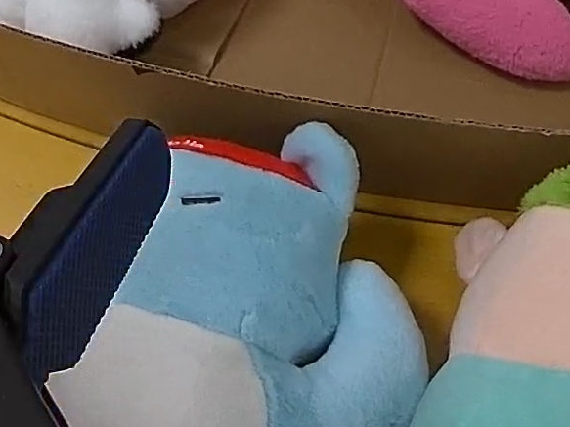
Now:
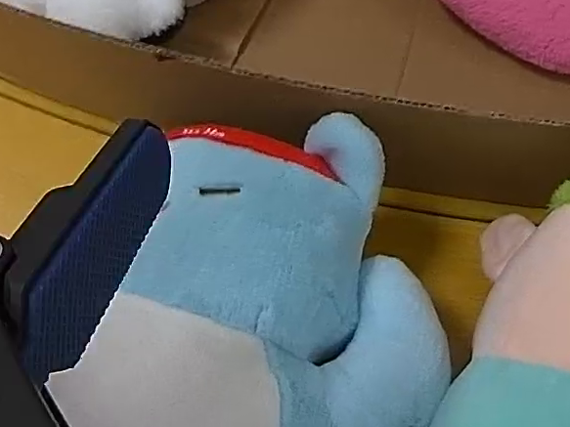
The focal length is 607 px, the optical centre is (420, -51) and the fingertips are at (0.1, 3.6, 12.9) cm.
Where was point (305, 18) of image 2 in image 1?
[279, 27]
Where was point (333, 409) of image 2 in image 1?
[318, 409]
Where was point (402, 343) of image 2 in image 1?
[381, 343]
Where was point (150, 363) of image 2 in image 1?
[140, 367]
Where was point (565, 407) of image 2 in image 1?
[539, 401]
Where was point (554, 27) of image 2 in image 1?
[523, 34]
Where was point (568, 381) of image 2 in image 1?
[541, 376]
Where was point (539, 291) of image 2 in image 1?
[511, 291]
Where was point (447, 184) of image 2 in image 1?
[419, 189]
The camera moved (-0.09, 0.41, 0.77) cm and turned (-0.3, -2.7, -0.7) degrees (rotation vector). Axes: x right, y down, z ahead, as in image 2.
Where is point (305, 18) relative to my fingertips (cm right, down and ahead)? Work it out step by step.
Same point in image 1: (279, 27)
Lens distortion: small
With the camera's turn undone = (279, 27) rotated by (0.3, 2.7, 0.7) degrees = (308, 21)
Parallax in x = 308 - 305 = 3 px, too small to triangulate
Estimated depth ≈ 38.2 cm
Right of the camera = (x - centre x) * depth / focal length = (305 - 420) * 38.2 / 607 = -7.2 cm
Down from the camera = (y - centre y) * depth / focal length = (18 - (-51)) * 38.2 / 607 = 4.3 cm
Offset = (right, down, depth) - fingertips = (-7.2, 4.3, 38.2) - (0.1, 3.6, 12.9) = (-7.3, 0.7, 25.3) cm
Between the fingers? no
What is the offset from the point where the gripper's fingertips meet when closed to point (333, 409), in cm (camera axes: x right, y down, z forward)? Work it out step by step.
Same point in image 1: (318, 409)
Lens distortion: too large to triangulate
Estimated depth ≈ 15.0 cm
Right of the camera ≈ -2.7 cm
Down from the camera ≈ 14.6 cm
Offset = (right, down, depth) - fingertips = (-2.7, 14.6, 15.0) - (0.1, 3.6, 12.9) = (-2.8, 11.0, 2.1) cm
Between the fingers? no
